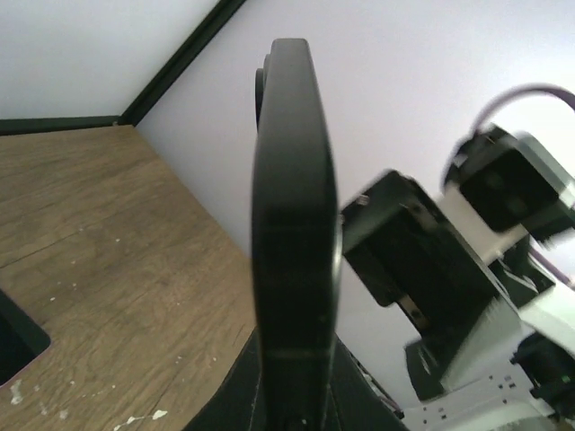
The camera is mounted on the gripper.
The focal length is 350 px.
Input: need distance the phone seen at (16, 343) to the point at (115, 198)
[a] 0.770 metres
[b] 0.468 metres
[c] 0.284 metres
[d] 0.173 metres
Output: c
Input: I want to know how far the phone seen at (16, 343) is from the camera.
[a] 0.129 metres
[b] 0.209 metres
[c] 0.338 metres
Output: c
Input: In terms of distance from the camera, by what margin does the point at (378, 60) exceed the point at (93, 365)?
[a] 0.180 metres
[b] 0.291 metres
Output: b
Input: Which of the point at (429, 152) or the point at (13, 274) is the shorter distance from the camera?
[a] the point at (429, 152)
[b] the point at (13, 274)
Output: b
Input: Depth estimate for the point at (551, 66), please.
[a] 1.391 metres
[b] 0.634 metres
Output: b
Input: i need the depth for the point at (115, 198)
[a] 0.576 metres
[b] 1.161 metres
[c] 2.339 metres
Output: a
